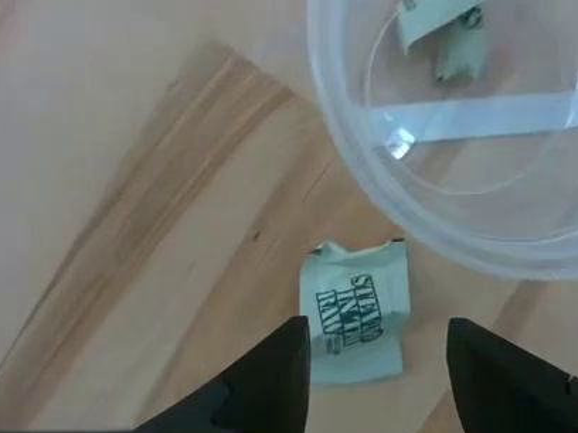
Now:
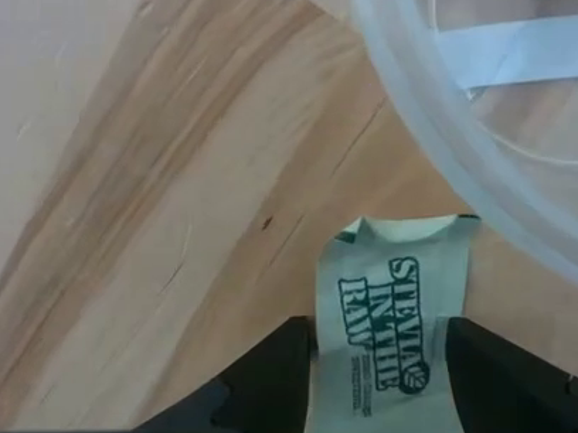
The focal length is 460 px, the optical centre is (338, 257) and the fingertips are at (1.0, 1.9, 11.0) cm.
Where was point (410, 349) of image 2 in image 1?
[372, 331]
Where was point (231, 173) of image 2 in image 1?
[231, 200]
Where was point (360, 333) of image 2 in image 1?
[332, 324]
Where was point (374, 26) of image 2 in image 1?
[329, 106]
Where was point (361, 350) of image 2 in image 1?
[334, 335]
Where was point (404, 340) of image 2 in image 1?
[367, 326]
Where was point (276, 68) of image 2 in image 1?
[264, 129]
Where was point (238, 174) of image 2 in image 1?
[236, 201]
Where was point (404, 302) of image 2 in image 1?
[365, 300]
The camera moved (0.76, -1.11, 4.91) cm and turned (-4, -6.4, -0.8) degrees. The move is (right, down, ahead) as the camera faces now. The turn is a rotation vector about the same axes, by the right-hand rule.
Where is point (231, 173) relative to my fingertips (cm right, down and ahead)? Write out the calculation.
Same point in image 1: (231, 200)
Lens distortion: small
Without the rotation = (231, 200) rotated by (4, 6.4, 0.8) degrees = (284, 167)
Shift in x = 284 - 231 = 53 px
Pixels from centre = 284 - 338 = -54 px
Depth = (focal length · move right - pixels from centre · move ahead) / shift = (460 · 0.76 - (-54) · 4.91) / 53 = (349.6 - (-265.14)) / 53 = 614.74 / 53 = 11.6 cm
Right of the camera = (x - centre x) · depth / focal length = (231 - 338) · 11.6 / 460 = -2.7 cm
Down from the camera = (y - centre y) · depth / focal length = (173 - 257) · 11.6 / 460 = -2.1 cm
From the fingertips = (right, down, depth) - fingertips = (-2.7, -2.1, 11.6) - (1.0, 1.9, 11.0) = (-3.7, -4.0, 0.6) cm
Between the fingers? no
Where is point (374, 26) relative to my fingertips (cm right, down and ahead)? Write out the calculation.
Same point in image 1: (329, 106)
Lens distortion: small
Without the rotation = (329, 106) rotated by (4, 6.4, 0.8) degrees = (383, 69)
Shift in y = 69 - 26 = 43 px
Pixels from centre = 69 - 257 = -188 px
Depth = (focal length · move down - pixels from centre · move ahead) / shift = (460 · (-1.11) - (-188) · 4.91) / 43 = (-510.6 - (-923.08)) / 43 = 412.48 / 43 = 9.6 cm
Right of the camera = (x - centre x) · depth / focal length = (374 - 338) · 9.6 / 460 = 0.8 cm
Down from the camera = (y - centre y) · depth / focal length = (26 - 257) · 9.6 / 460 = -4.8 cm
From the fingertips = (right, down, depth) - fingertips = (0.8, -4.8, 9.6) - (1.0, 1.9, 11.0) = (-0.2, -6.7, -1.4) cm
Between the fingers? no
